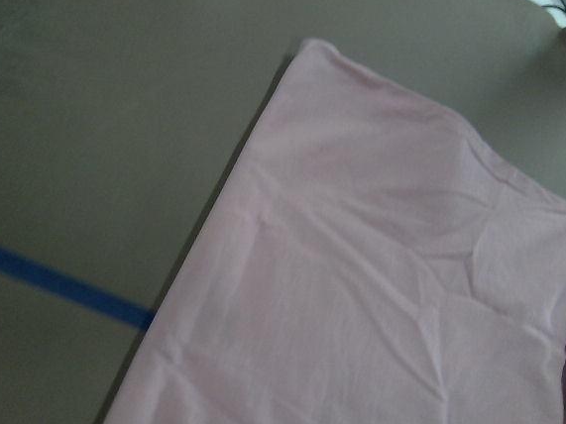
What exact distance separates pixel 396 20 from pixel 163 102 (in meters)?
0.20

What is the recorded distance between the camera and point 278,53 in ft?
0.97

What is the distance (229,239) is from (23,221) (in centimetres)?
9.6

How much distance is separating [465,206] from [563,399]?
0.14 metres

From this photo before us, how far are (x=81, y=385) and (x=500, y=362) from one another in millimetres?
242

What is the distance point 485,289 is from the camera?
30.3 centimetres

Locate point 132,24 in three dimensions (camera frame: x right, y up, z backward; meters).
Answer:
(-0.085, 0.106, -0.258)

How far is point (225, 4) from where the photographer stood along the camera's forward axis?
0.29 metres

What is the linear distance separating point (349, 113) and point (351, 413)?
0.18 metres

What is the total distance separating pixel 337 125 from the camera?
0.29 meters

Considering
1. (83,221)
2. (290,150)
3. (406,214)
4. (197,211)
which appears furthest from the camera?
(406,214)

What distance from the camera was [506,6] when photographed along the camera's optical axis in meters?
0.42

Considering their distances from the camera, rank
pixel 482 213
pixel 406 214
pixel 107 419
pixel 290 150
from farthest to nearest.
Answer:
pixel 482 213 → pixel 406 214 → pixel 290 150 → pixel 107 419

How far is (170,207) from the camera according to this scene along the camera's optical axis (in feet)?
0.77

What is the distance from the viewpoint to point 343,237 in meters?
0.27

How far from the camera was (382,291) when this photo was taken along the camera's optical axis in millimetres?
269

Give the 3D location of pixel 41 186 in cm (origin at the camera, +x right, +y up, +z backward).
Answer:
(-11.3, 1.2, -21.2)

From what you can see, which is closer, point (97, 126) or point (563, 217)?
point (97, 126)

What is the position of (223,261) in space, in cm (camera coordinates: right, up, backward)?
(-3.0, -2.5, -23.4)

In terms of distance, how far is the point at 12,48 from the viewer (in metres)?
0.23

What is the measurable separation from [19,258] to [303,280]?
13.7 cm

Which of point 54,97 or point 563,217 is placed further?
point 563,217

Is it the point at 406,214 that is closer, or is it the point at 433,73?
the point at 406,214
